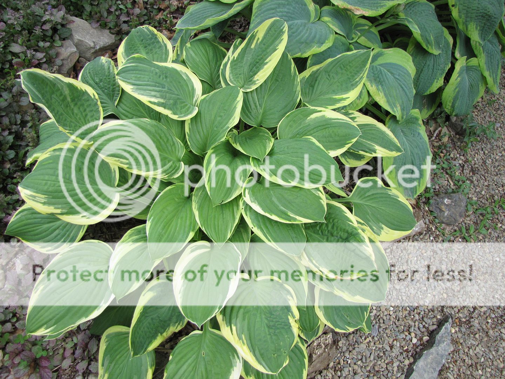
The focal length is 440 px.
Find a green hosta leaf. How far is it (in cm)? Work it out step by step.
Pixel: (72, 185)
Edge pixels: (25, 177), (118, 193)
Span in pixels = √((118 - 25)² + (193 - 177)²) = 94 px
Real span ≈ 18.4 cm
Depth = focal length · real span / span in pixels = 440 · 18.4 / 94 = 86.1 cm
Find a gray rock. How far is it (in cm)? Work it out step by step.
Pixel: (90, 39)
Edge pixels: (66, 25), (110, 49)
Span in pixels = √((110 - 66)² + (49 - 25)²) = 50 px
Real span ≈ 13.7 cm
Depth = focal length · real span / span in pixels = 440 · 13.7 / 50 = 120.6 cm
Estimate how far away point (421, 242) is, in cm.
117.1
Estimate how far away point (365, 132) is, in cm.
104.6
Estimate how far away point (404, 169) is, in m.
1.11
